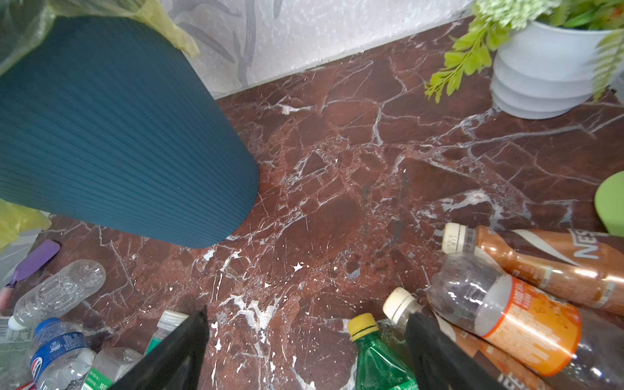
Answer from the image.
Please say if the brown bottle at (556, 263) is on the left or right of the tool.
right
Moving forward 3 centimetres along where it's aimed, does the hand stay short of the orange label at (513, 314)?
yes
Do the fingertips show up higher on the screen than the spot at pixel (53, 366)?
yes
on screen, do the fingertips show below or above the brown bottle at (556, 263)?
below
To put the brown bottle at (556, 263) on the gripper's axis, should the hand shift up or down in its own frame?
down
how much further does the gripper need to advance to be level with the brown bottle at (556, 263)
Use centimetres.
7.7
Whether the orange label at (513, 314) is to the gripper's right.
yes
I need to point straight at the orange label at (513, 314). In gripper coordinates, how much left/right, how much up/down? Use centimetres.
16.0 right; 6.4 down
